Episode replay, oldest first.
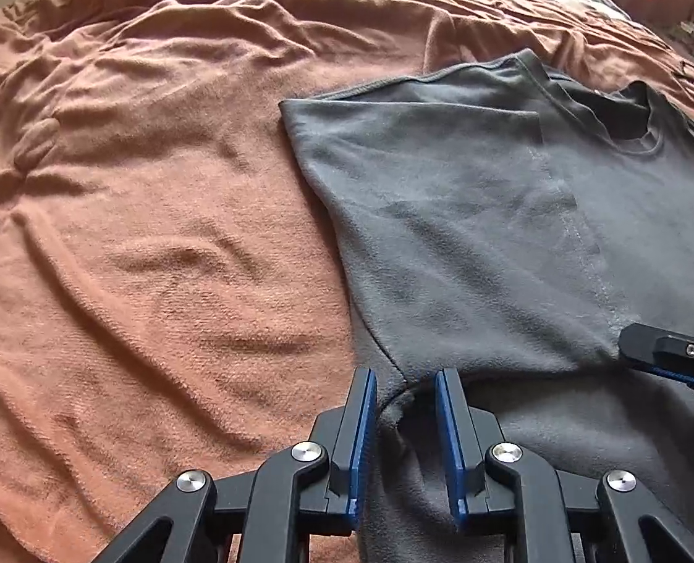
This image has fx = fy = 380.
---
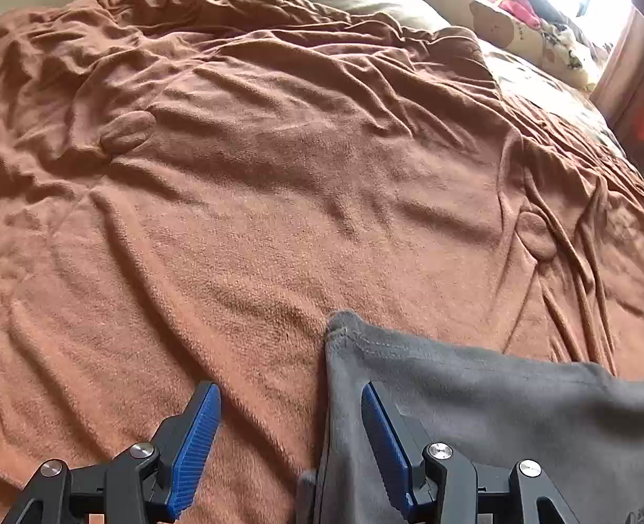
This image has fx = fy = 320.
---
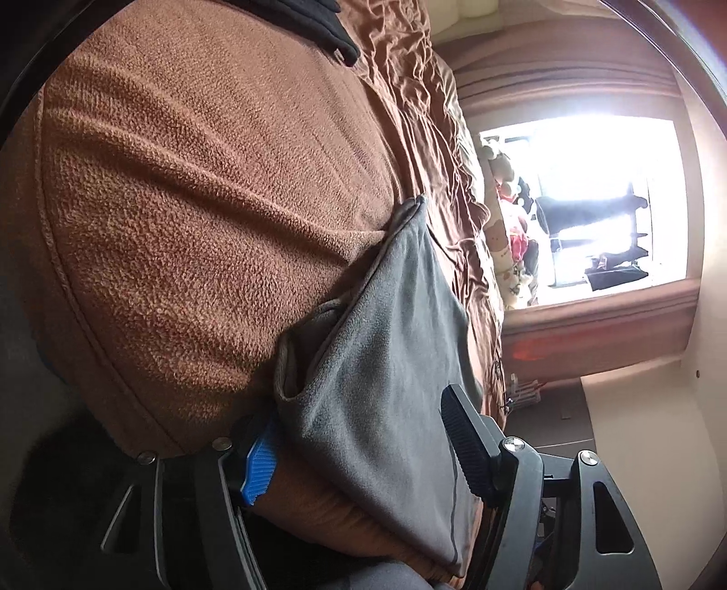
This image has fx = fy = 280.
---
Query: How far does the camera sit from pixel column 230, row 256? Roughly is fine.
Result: 0.09 m
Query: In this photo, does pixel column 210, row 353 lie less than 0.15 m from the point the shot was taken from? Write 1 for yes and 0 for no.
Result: 1
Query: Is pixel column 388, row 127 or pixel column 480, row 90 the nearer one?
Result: pixel column 388, row 127
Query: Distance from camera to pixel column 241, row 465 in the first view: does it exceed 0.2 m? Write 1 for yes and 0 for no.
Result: 0
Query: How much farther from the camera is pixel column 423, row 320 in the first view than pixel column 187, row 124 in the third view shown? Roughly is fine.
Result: 0.09 m
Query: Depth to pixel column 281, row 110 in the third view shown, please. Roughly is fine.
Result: 0.13 m
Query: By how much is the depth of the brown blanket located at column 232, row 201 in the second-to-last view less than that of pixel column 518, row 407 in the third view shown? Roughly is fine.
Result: 1.66 m
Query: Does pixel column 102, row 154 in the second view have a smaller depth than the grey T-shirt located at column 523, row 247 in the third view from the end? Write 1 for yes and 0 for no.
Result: 0
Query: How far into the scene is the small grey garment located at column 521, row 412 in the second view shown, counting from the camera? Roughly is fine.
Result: 0.15 m
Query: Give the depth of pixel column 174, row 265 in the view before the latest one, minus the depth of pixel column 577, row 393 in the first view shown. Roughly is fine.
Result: 0.04 m
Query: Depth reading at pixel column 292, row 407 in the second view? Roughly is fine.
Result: 0.14 m
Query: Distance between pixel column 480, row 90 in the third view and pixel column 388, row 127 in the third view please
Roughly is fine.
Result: 1.51 m
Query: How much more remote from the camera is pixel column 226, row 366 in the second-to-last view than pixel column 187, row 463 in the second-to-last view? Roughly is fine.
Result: 0.08 m
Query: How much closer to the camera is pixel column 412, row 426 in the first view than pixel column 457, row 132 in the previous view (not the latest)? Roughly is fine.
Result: 0.16 m
